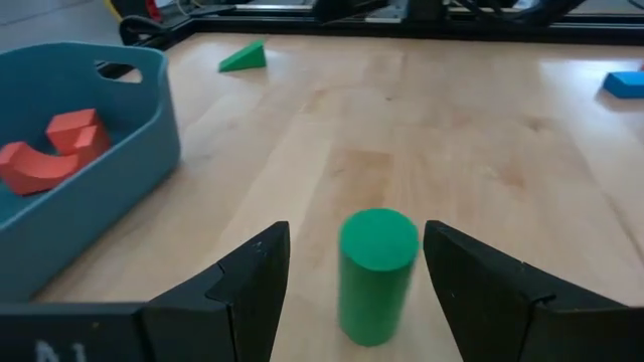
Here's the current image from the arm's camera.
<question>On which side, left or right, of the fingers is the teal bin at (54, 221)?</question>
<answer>left</answer>
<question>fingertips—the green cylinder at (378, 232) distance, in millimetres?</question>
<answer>about 14 millimeters</answer>
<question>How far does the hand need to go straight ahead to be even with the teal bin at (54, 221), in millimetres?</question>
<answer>about 51 millimeters</answer>
